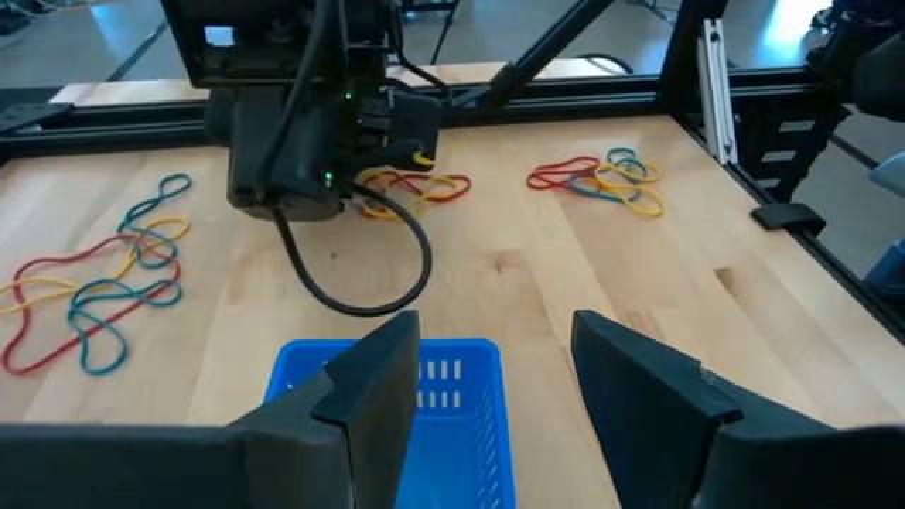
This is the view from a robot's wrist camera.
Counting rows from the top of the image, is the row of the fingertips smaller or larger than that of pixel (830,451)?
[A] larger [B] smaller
[B]
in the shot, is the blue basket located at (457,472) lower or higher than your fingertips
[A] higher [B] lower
[B]
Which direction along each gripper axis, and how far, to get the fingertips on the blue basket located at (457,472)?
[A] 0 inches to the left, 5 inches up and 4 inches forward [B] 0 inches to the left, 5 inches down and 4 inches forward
[B]
